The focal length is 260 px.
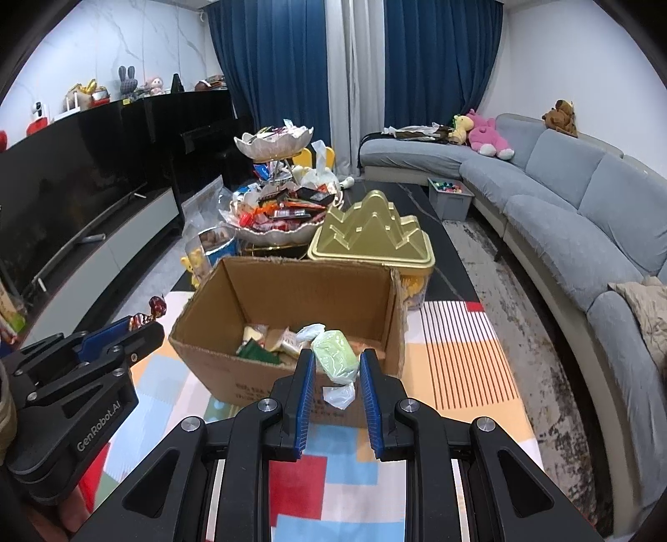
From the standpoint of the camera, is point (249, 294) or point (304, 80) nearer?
point (249, 294)

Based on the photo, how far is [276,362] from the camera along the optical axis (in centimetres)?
34.4

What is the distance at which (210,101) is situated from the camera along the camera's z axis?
5.754 feet

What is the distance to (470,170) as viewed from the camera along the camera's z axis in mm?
1403

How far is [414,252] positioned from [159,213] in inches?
63.43

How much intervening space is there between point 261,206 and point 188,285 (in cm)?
27.1

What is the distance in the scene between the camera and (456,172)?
160.7 cm

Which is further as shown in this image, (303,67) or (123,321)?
(303,67)

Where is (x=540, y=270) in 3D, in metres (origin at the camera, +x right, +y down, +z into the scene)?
(0.835, -0.069, 0.810)

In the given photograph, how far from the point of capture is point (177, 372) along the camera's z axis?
35.5 cm

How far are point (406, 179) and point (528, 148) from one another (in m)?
1.12

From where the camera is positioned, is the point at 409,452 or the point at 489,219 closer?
the point at 409,452

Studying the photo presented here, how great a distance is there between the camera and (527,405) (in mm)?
618

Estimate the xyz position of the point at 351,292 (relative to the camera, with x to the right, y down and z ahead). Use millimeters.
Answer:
(18, 6, 334)

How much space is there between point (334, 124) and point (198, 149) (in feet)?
4.47

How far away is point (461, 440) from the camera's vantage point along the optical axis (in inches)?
2.41

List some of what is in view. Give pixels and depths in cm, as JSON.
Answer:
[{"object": "pale green wrapped snack", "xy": [335, 360], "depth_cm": 11.9}]

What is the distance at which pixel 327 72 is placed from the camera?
1813 millimetres
